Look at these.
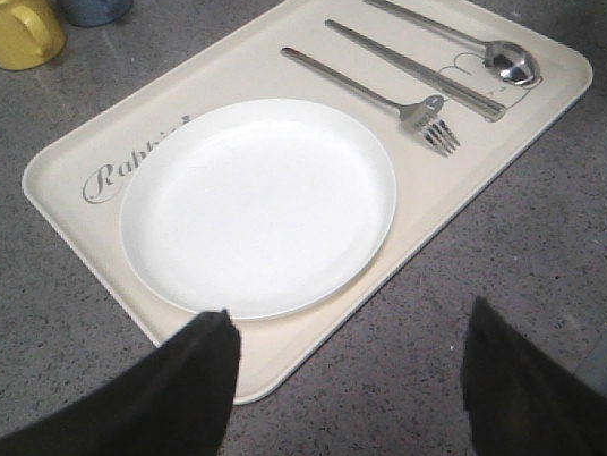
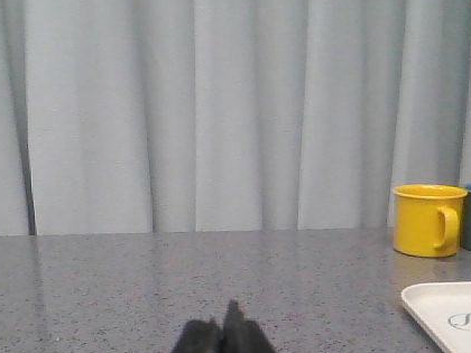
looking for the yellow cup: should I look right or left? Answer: Right
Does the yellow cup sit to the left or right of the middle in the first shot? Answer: Left
